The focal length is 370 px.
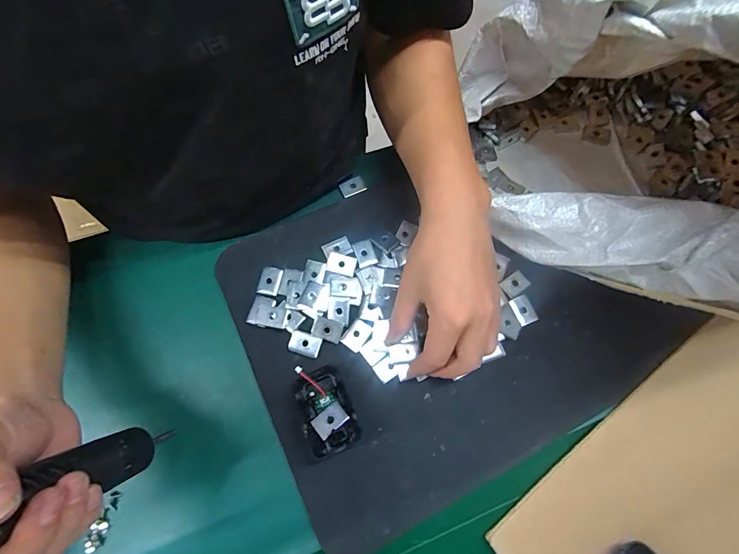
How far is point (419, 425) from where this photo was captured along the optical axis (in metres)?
0.33

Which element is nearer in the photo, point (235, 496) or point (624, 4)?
point (624, 4)

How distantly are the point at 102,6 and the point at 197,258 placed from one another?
0.780 feet

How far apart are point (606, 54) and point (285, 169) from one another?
0.31m

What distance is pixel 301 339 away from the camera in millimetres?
341

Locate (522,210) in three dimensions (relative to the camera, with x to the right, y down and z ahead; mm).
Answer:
(140, -61, 335)

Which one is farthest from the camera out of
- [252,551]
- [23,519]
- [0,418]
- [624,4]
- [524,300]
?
[524,300]

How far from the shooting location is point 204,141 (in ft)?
0.80

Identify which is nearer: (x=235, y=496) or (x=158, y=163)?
(x=158, y=163)

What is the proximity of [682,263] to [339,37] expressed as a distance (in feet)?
0.96

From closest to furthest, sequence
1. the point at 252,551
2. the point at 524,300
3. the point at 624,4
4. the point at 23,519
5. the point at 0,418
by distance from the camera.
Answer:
the point at 23,519 → the point at 0,418 → the point at 624,4 → the point at 252,551 → the point at 524,300

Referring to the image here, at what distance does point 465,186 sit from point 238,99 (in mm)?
168

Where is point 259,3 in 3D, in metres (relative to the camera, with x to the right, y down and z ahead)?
(-0.054, -0.135, 0.181)

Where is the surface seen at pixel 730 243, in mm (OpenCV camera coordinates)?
(251, -23, 254)

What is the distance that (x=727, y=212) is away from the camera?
266mm

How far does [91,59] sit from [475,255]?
25.1 cm

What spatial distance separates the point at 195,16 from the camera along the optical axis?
6.89 inches

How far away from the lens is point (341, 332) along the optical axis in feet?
1.13

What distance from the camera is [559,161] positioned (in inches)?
16.67

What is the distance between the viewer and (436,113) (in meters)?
0.30

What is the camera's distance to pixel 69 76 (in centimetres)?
18.0

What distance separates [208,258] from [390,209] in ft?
0.64
